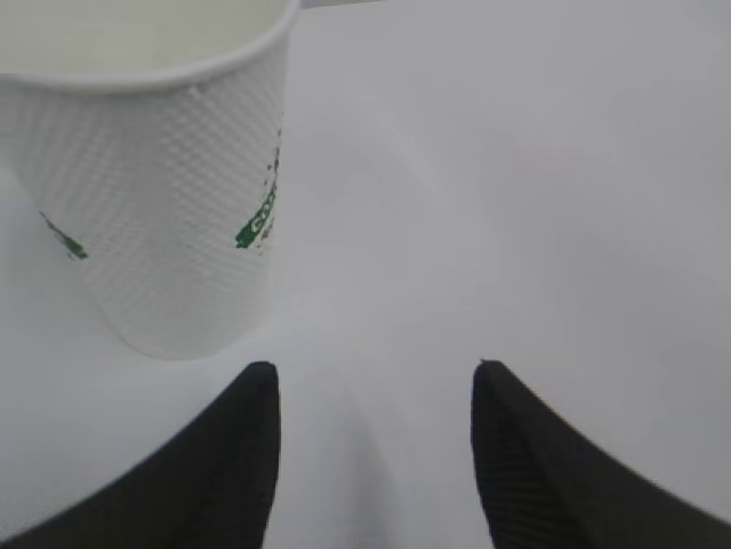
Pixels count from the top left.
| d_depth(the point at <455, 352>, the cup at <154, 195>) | 0.080m. |
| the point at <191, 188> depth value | 0.133m. |
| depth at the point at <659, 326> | 0.226m. |
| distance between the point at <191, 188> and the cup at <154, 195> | 0.008m. |
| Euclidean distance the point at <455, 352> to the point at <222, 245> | 0.099m. |
